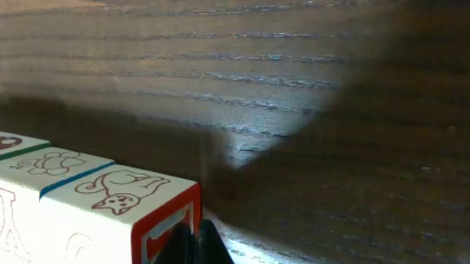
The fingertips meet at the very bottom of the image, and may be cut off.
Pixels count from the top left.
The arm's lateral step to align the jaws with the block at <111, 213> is 1.7 cm to the left.
